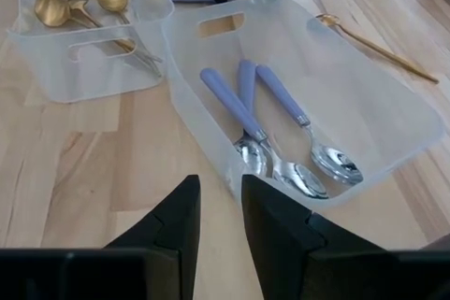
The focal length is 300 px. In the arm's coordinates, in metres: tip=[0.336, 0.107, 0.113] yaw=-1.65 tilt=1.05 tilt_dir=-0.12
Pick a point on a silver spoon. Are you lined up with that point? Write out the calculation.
Silver spoon: pixel (293, 174)
Where the gripper would land, going straight down: (199, 281)
Gap right in the image ≈ 0.078 m
Gap up in the image ≈ 0.080 m
Image right, in the arm's axes = (cos(yaw), sin(yaw)) = (cos(-1.65), sin(-1.65)) = (-0.079, -0.997)
Image up, in the arm's axes = (-sin(yaw), cos(yaw)) = (0.997, -0.079)
Move = gap right · image right + gap up · image up = 0.078 · (-0.079, -0.997) + 0.080 · (0.997, -0.079) = (0.074, -0.084) m
Goal = tip + move = (0.336, 0.107) + (0.074, -0.084) = (0.410, 0.023) m
Distance to move = √(0.074² + (-0.084)²) = 0.112 m
Lined up (within 0.02 m)? 0.112 ≥ 0.02, so no
